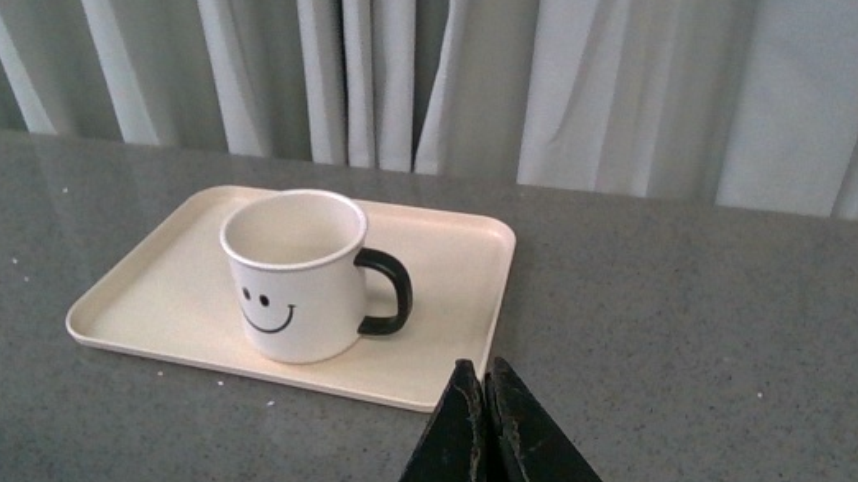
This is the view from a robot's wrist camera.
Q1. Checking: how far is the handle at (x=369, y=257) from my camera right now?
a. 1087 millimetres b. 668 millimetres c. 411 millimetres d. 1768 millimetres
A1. c

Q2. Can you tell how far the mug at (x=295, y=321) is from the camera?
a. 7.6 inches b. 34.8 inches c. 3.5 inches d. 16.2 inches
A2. d

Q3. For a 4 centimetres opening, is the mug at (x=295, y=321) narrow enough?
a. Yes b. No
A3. b

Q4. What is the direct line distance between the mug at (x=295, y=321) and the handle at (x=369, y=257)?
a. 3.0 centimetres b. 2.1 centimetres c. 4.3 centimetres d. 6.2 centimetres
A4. d

